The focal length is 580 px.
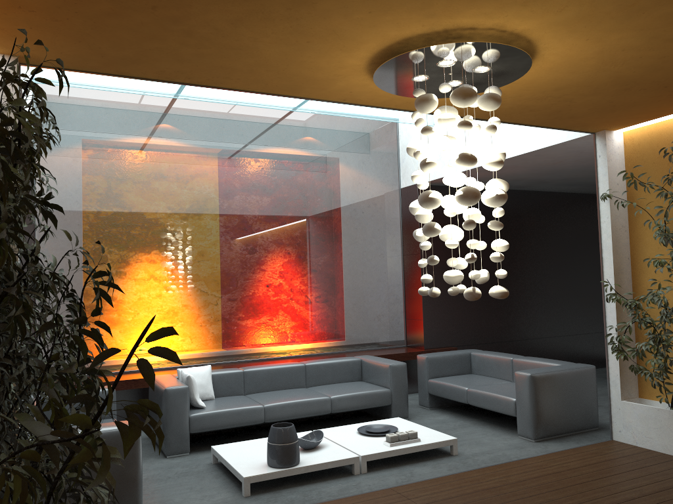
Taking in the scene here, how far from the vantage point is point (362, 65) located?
3.77 m

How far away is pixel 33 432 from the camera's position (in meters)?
1.00

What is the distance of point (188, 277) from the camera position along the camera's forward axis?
7427 mm

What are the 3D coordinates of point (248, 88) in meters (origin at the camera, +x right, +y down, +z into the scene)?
(-0.63, -1.16, 4.13)

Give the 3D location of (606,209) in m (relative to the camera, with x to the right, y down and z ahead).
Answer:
(2.61, -0.42, 5.64)

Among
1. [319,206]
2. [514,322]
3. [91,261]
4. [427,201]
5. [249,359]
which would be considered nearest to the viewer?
[427,201]

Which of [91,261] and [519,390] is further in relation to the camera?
[91,261]

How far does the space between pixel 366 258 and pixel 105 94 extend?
411cm

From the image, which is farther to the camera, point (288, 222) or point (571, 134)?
point (288, 222)

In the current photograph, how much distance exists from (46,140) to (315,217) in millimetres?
5728

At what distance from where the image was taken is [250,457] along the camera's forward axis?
492 cm

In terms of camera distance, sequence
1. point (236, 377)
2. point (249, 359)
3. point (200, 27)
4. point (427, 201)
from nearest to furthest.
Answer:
point (200, 27), point (427, 201), point (236, 377), point (249, 359)

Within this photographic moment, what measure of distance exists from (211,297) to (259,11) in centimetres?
507

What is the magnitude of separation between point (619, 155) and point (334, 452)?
12.9ft

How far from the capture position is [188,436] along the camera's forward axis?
5581 millimetres

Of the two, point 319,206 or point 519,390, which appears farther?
point 319,206

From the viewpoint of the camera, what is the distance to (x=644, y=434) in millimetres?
5296

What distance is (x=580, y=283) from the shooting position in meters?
9.84

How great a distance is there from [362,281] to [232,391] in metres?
2.80

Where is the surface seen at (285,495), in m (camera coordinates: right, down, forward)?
(-0.39, 1.85, 4.42)

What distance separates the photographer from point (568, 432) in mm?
5825

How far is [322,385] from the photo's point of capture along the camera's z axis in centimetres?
693

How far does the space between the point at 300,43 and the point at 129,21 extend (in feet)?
3.07
